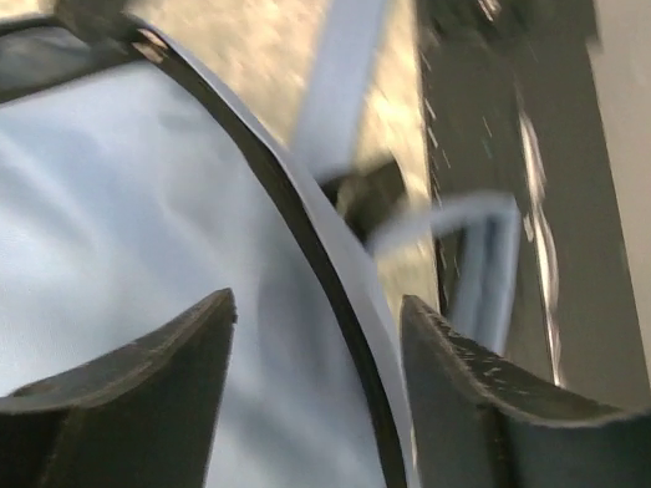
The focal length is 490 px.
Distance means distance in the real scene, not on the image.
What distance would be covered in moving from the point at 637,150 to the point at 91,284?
33.3cm

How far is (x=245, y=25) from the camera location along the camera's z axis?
14.09 inches

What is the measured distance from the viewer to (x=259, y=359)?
0.198 metres

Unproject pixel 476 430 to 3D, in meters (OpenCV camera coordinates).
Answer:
(0.021, 0.026, 0.068)

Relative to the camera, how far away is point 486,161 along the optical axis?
0.320m

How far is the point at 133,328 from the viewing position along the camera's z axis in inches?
8.20

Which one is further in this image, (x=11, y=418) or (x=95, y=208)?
(x=95, y=208)

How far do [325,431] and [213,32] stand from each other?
0.294 m

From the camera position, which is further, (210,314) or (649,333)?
(649,333)

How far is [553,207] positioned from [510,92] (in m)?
0.084

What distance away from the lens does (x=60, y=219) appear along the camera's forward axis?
8.61 inches

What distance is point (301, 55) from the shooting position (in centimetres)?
34.9

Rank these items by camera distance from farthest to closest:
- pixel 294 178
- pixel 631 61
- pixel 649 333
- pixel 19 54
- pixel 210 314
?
pixel 631 61, pixel 649 333, pixel 19 54, pixel 294 178, pixel 210 314

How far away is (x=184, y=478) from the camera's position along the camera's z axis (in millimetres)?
103

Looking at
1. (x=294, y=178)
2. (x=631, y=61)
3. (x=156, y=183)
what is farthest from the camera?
(x=631, y=61)

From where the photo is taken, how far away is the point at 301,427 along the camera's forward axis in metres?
0.196

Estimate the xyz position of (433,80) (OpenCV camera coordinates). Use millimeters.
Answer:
(75, -113, 336)

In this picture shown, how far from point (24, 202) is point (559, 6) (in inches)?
13.99

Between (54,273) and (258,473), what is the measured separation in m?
0.123

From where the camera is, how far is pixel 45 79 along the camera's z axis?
0.233 meters

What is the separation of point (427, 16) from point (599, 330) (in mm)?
241

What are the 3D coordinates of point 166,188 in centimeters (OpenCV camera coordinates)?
(-6.9, -2.4, 21.1)

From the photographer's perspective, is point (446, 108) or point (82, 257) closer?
point (82, 257)
